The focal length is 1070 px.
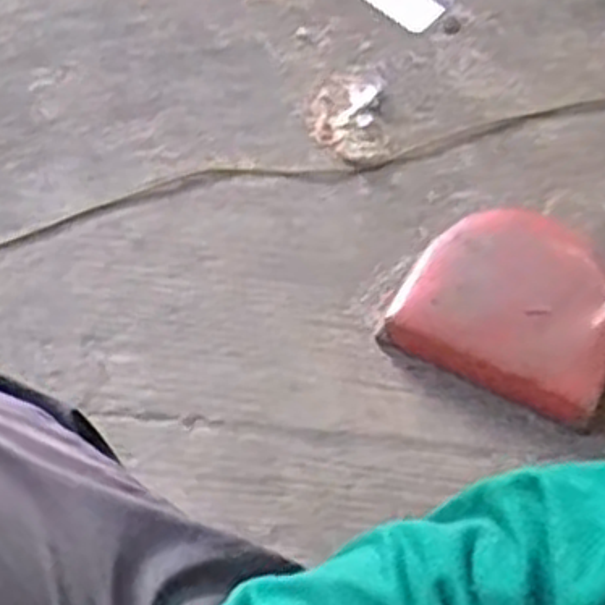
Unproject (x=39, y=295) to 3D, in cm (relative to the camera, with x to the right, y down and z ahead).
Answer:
(-29.7, -0.9, 119.6)

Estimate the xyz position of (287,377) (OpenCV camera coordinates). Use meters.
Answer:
(-0.017, 0.083, 1.169)

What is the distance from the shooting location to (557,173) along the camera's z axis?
135.7 centimetres

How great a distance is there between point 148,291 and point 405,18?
0.562 meters

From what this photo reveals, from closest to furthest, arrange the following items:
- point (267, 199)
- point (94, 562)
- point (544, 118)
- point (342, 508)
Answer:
point (94, 562)
point (342, 508)
point (267, 199)
point (544, 118)

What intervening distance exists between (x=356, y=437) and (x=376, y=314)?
0.165m

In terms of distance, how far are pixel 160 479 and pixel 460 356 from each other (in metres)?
0.354

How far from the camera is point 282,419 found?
1.133 metres

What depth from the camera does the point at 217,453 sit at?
3.645 feet

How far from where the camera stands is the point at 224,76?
1.395 meters

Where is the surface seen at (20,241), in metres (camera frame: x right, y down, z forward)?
(-0.328, -0.071, 1.231)

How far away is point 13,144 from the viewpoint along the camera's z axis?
4.286ft

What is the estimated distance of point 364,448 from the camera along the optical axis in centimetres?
112.9

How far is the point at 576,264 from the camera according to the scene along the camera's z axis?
4.206ft

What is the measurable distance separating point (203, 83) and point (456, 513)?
1.058 m

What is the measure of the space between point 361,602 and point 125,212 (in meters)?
0.964

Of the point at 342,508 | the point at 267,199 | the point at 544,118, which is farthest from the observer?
the point at 544,118

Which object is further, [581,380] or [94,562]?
[581,380]

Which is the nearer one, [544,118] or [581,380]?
[581,380]

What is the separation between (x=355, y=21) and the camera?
148.2 cm

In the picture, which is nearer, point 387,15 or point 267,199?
point 267,199

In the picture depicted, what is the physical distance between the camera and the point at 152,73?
1.383 metres

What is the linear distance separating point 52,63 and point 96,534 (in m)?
1.050
